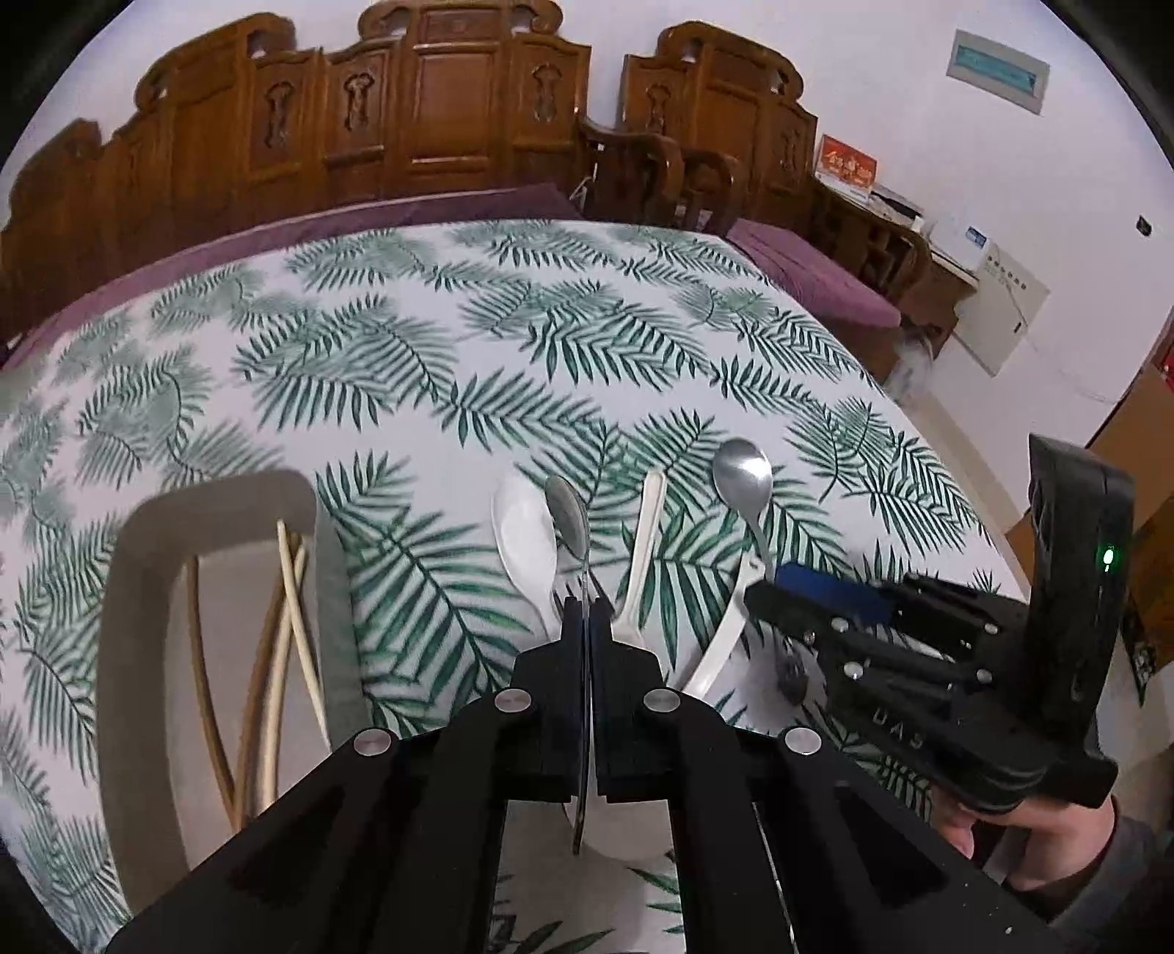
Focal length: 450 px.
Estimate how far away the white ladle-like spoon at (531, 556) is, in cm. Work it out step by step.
True size ≈ 2.7 cm
Opposite edges: (502, 563), (556, 551)
Apparent size = sqrt((556 - 502)^2 + (563 - 551)^2) = 55 px
Depth = focal length * true size / apparent size = 450 * 2.7 / 55 = 22.1 cm
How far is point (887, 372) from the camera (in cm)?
105.7
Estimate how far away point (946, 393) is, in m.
1.31
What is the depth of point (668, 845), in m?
0.15
